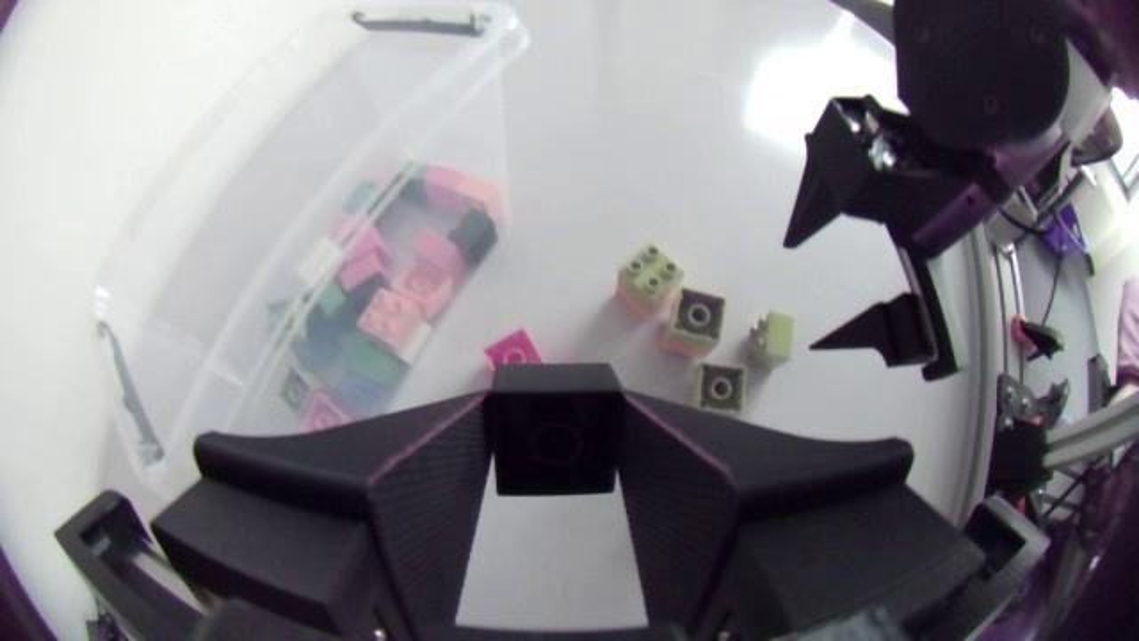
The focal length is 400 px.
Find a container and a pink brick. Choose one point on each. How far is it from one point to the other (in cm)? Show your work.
Container: pixel (310, 234), depth ≈ 12.4 cm
Pink brick: pixel (511, 349), depth ≈ 25.6 cm
Gap across the image ≈ 8.3 cm
Depth gap = 25.6 − 12.4 = 13.2 cm
Distance = √(gap across the image² + depth gap²) = √(8.3² + 13.2²) = 15.6 cm
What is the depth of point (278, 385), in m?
0.14
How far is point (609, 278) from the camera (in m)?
0.30
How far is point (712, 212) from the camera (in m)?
0.32
